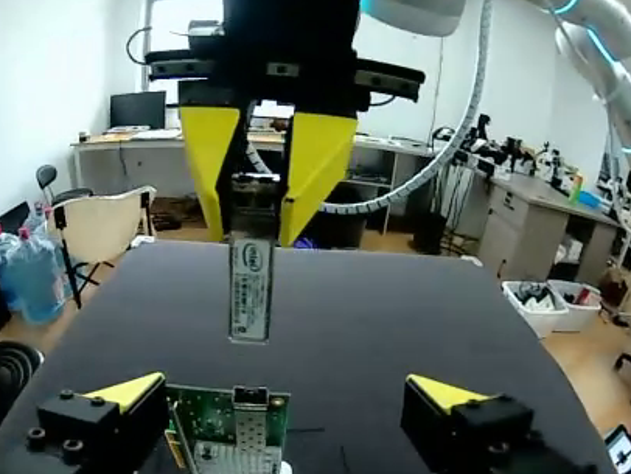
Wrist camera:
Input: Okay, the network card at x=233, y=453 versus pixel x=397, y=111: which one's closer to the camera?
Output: The network card at x=233, y=453.
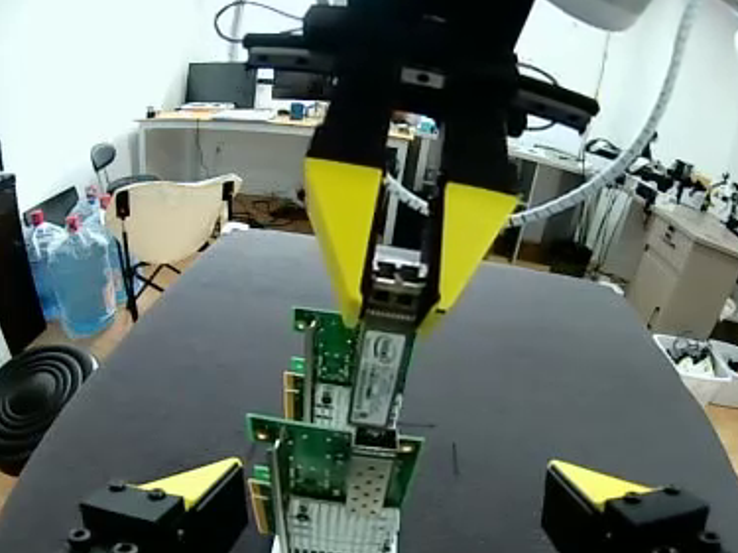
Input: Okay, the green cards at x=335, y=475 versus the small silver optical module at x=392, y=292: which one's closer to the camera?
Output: The small silver optical module.
